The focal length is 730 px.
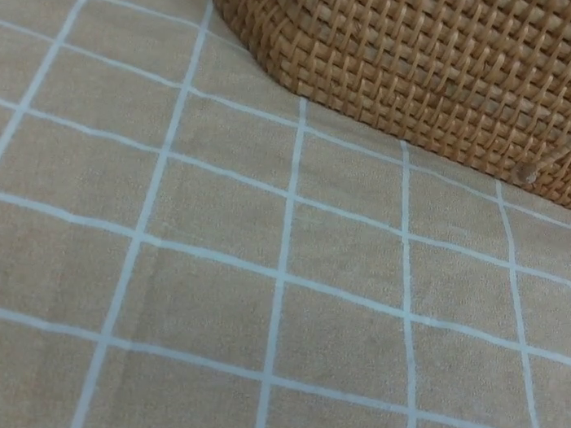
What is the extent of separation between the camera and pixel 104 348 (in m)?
0.204

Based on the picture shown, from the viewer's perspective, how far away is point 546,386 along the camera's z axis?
9.87 inches

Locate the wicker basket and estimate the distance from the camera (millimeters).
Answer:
[538, 51], 277 millimeters

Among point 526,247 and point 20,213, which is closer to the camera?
point 20,213

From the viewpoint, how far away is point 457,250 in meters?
0.280

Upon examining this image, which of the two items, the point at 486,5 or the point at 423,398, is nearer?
the point at 423,398

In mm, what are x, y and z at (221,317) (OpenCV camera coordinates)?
(-19, 31, 223)

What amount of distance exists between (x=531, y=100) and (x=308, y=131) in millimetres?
91

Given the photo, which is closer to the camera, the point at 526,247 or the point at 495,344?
the point at 495,344

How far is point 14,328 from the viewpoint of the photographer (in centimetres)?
19.9

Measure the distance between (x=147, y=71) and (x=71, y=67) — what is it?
0.028 metres

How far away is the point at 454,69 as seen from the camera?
28.9cm

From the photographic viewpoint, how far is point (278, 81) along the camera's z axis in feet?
1.017

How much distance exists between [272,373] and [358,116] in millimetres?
135

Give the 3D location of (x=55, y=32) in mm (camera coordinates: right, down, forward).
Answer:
(-84, -67, 282)

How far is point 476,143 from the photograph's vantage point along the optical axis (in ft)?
1.015

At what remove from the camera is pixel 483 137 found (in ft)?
1.007
